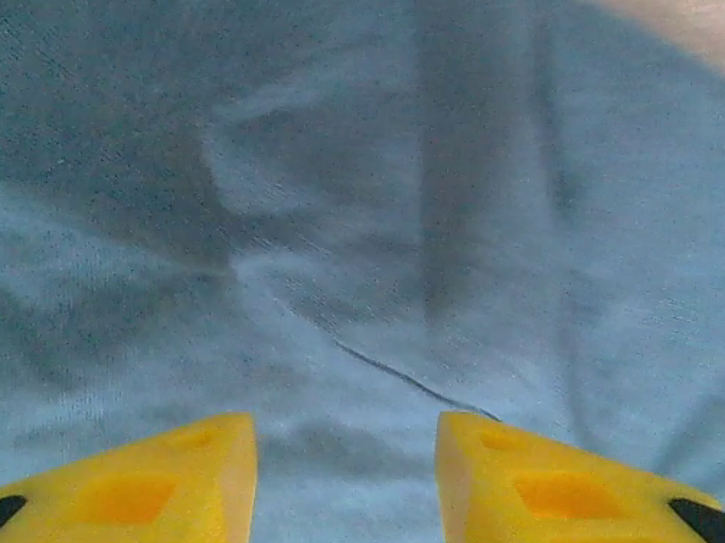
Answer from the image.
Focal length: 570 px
- How far forward, along the gripper's axis, is the cloth at (345, 187) from the tips of the jaws? Measure in meters.
- 0.030 meters
- Looking through the wrist camera, do I go up or down to face the cloth at (345, 187) head-on?
- up
